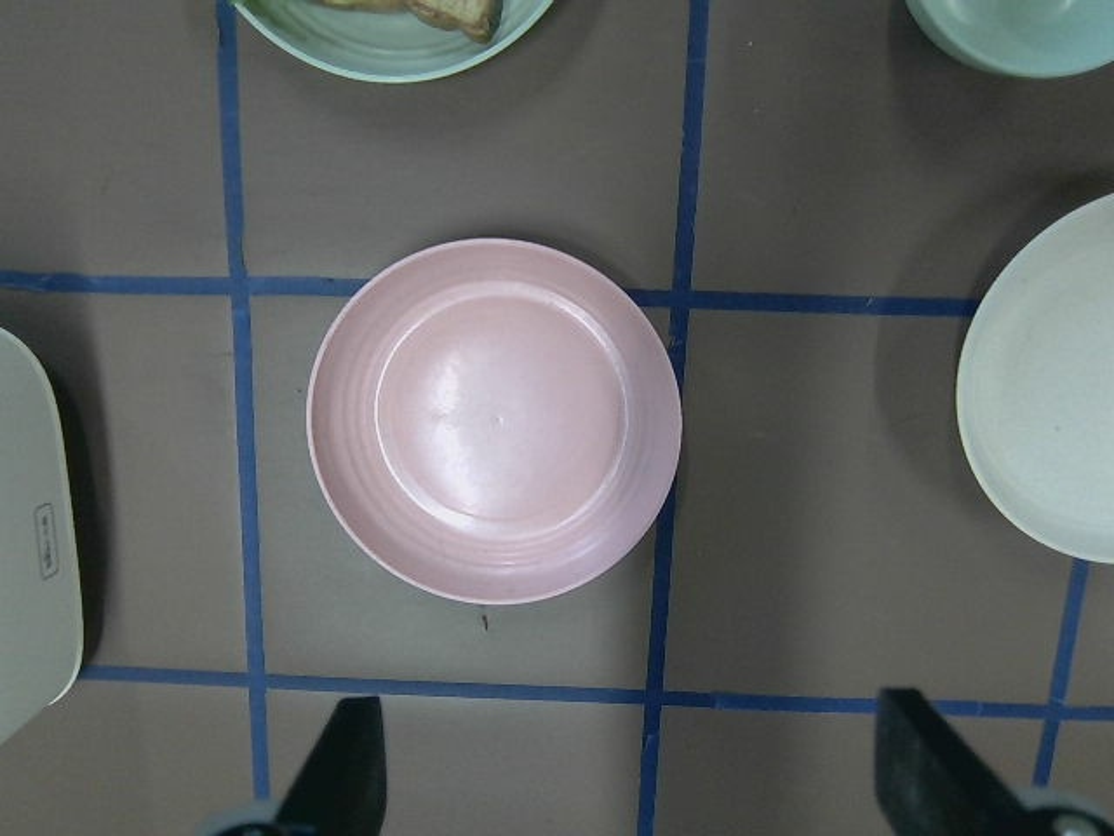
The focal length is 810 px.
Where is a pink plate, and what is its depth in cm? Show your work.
Position in the image: (493, 413)
Edges: (308, 421), (679, 421)
Span in pixels = 679 − 308 = 371 px
True span ≈ 20.3 cm
Depth = focal length × true span ÷ span in pixels = 810 × 20.3 ÷ 371 = 44.3 cm
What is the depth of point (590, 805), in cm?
51.3
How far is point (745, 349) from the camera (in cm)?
44.9
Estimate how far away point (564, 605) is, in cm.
48.6
